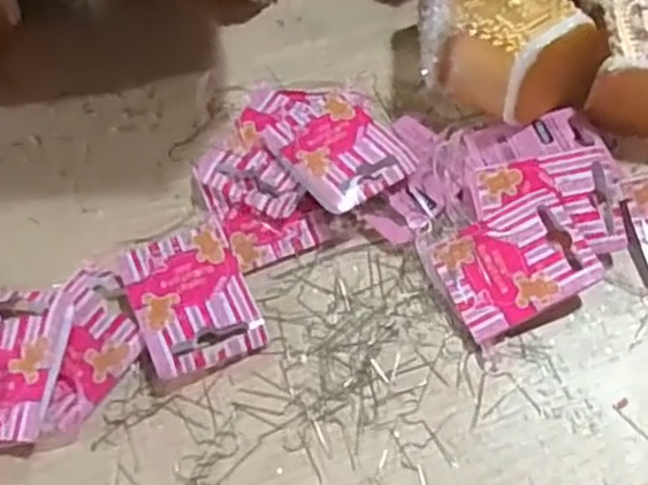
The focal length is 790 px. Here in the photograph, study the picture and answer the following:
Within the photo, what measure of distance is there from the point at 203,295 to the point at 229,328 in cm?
1.8

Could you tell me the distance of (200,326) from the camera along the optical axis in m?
0.317

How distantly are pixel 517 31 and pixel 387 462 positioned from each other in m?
0.184

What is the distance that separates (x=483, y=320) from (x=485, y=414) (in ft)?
0.120

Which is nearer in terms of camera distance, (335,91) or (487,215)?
(487,215)

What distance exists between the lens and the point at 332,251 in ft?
1.116

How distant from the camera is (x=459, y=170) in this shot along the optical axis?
0.348 m

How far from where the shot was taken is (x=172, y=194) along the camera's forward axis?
358mm

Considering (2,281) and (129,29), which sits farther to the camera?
(129,29)

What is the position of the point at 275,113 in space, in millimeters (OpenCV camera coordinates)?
(-22, -59, 360)

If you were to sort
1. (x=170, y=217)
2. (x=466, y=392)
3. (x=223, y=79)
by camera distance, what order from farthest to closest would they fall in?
1. (x=223, y=79)
2. (x=170, y=217)
3. (x=466, y=392)

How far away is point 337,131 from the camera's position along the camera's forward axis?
13.74 inches

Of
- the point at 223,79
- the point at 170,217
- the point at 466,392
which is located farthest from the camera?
the point at 223,79

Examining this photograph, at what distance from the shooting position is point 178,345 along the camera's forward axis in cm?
31.2

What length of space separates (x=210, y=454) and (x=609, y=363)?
159 millimetres

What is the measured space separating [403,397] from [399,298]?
42mm

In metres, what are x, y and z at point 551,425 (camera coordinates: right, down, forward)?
(0.087, 0.070, 0.301)

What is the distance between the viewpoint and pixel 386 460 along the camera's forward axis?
0.975 feet

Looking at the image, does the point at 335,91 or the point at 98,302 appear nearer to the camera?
the point at 98,302

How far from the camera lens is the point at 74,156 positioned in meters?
0.371

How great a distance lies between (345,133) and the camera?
13.69 inches

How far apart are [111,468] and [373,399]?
0.101m

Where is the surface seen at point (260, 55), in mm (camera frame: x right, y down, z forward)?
(-31, -93, 393)
